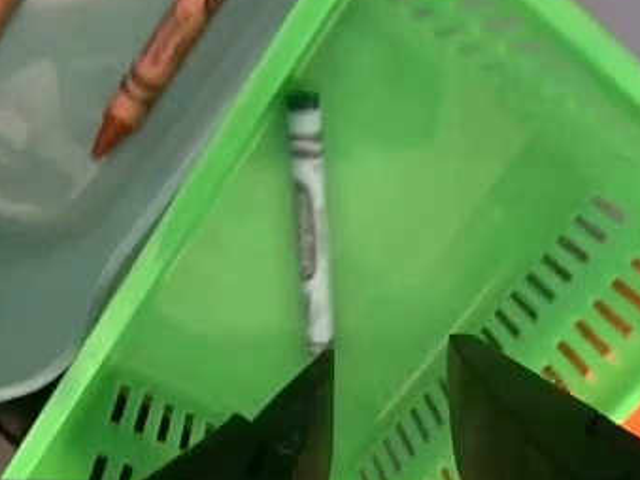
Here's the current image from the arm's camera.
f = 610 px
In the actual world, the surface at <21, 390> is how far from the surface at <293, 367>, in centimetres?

That's roughly 8.6 centimetres.

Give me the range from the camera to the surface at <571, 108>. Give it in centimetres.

13.3 centimetres or so.

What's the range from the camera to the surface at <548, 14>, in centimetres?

Maybe 10.0 centimetres.

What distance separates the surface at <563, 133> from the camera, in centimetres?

Its depth is about 15.3 centimetres.

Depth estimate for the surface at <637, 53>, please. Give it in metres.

0.165 metres, roughly.

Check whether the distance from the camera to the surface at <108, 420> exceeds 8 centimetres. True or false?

True.

